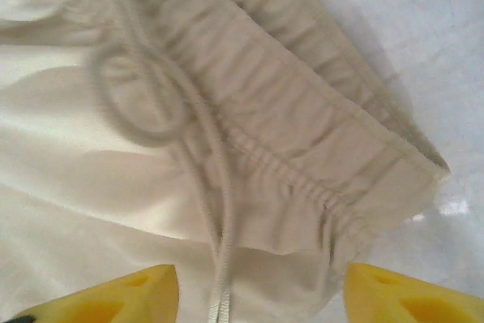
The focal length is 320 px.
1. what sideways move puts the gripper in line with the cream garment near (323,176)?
0.028m right
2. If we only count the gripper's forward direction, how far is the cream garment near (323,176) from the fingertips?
0.057m
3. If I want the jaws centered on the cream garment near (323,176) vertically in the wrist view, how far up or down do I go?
0.003m up
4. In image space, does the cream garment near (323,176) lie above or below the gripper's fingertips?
above
